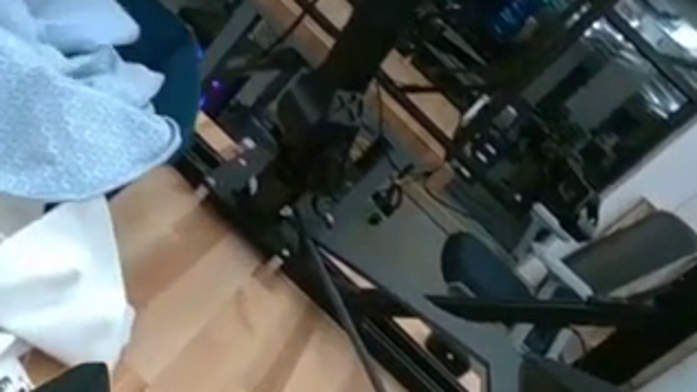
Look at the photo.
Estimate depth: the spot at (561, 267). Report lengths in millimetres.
about 2279 millimetres

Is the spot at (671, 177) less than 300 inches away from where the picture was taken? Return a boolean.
true

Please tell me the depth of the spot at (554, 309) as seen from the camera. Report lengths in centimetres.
about 71.7 centimetres

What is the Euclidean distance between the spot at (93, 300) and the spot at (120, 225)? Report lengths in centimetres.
about 19.4 centimetres

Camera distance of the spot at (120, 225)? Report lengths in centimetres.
about 59.6 centimetres

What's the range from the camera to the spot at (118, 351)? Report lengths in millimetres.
about 438 millimetres

